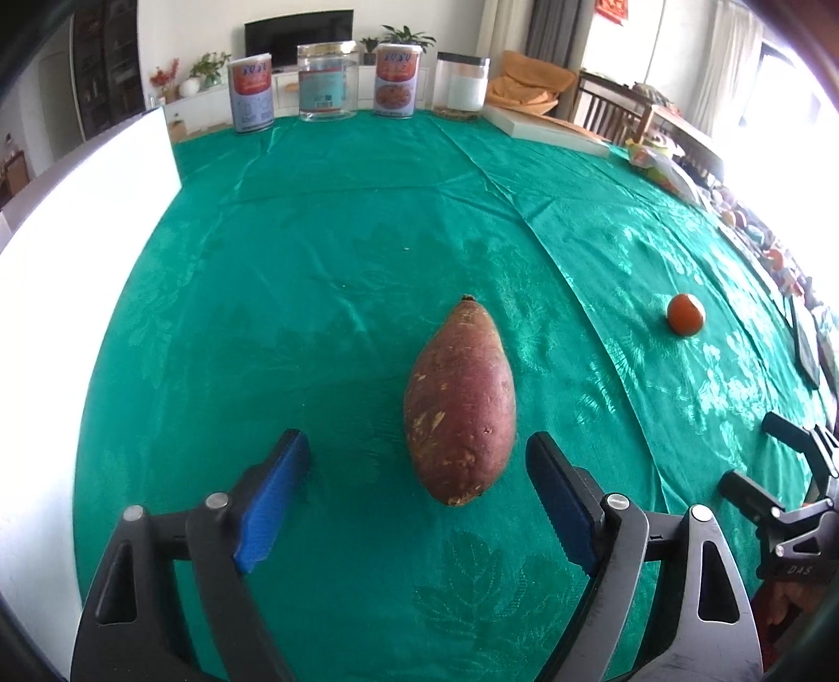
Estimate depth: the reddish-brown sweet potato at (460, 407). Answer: About 9.6 centimetres
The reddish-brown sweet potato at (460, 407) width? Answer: About 3.8 centimetres
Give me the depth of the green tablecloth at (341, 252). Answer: About 19.2 centimetres
